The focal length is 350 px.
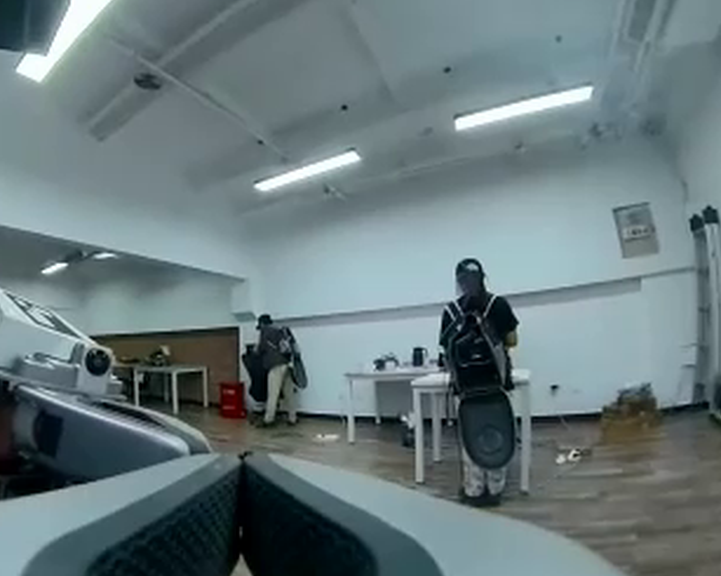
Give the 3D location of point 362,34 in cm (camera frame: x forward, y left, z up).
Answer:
(257.9, -12.8, 202.3)

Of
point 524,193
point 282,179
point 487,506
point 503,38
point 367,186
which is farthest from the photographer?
point 367,186

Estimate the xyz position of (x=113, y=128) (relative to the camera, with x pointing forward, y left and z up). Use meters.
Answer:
(2.904, 2.456, 1.718)

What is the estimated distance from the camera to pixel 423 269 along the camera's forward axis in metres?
4.563

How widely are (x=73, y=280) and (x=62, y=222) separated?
2949mm

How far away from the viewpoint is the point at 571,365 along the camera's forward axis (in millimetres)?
3937

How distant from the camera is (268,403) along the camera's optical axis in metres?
4.453

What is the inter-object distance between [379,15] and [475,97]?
4.418 ft

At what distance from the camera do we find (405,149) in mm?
4322

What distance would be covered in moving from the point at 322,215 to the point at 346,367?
2.162m

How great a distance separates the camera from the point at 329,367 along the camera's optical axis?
16.229 feet

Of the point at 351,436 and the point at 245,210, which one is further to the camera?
the point at 245,210

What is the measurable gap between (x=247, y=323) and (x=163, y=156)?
2.796 m

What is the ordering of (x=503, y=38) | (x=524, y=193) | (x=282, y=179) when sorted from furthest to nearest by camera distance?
(x=524, y=193) → (x=282, y=179) → (x=503, y=38)

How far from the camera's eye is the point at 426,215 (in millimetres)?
4584

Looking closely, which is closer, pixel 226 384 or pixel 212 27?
pixel 212 27

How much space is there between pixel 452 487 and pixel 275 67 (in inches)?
144.30

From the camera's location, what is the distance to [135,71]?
8.114 feet

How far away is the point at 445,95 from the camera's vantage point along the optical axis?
3383mm

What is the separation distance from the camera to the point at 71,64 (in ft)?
7.022

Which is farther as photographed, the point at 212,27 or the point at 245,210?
the point at 245,210

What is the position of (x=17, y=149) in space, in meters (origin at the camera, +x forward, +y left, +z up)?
(2.132, 3.020, 1.329)

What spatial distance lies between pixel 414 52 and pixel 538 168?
2103 millimetres
